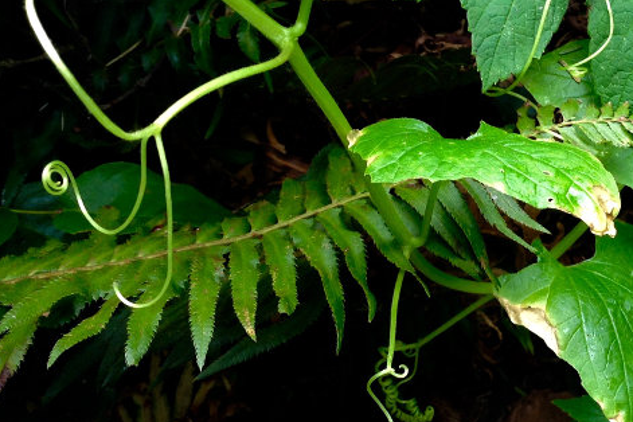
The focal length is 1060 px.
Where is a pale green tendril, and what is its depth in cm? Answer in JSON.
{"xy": [143, 136], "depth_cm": 34.9}
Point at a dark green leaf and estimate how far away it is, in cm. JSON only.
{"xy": [598, 323], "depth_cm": 39.1}
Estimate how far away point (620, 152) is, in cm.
43.6
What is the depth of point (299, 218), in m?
0.455
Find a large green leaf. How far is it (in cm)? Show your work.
Pixel: (493, 165)
Edges: (354, 139), (617, 192)
Apparent span = √((617 - 354)² + (192 - 139)²) = 268 px
Real span ≈ 8.9 cm
Distance from the camera = focal length × real span / apparent span = 1060 × 8.9 / 268 = 35.2 cm
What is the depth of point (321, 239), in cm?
44.5
